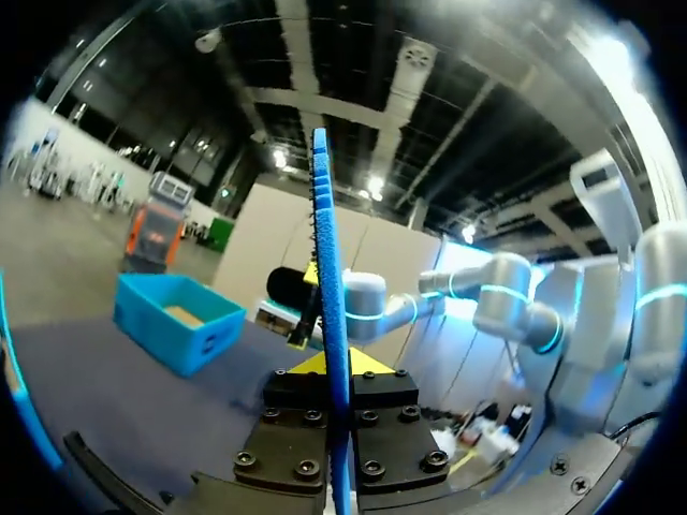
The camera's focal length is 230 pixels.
Estimate the distance between the camera and point (483, 231). I need it in metres.
5.58 meters
Please estimate how far point (216, 175) lies from point (505, 386). I need it in metres.
8.73 meters
Estimate how far from the lens point (510, 174) is. I need it in metres.
4.02 meters
